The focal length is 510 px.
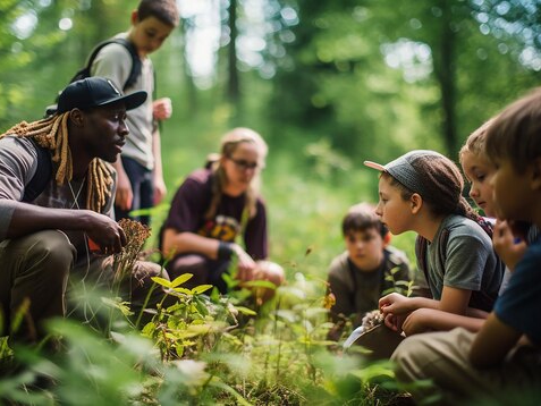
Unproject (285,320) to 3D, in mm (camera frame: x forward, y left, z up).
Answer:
(3220, -91, -732)

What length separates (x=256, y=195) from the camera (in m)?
4.43

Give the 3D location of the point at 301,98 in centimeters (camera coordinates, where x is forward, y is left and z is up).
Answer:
(1609, -95, 327)

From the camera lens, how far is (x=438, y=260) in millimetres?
2417

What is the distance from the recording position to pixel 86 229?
2177 millimetres

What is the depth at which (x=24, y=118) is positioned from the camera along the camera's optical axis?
5.75 meters

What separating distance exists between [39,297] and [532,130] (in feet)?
6.48

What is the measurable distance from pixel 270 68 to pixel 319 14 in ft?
16.0

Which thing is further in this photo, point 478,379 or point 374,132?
point 374,132

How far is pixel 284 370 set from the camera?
2.65 meters

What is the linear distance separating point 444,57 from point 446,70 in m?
0.24

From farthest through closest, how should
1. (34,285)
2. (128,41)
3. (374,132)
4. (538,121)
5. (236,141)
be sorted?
(374,132) > (236,141) > (128,41) > (34,285) > (538,121)

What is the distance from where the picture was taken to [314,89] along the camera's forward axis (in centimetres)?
1599

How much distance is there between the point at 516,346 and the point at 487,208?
0.80 meters

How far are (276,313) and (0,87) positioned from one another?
3629mm

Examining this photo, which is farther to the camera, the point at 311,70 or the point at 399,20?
the point at 311,70

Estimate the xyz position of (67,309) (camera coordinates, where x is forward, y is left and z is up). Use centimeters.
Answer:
(243, 98, -51)

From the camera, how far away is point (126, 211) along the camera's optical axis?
351cm

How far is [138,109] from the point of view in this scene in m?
3.57

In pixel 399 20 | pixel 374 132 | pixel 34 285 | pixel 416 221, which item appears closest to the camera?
pixel 34 285

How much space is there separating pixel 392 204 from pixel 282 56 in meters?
15.7

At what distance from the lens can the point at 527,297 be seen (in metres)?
1.60

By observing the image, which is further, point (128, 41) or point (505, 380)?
point (128, 41)
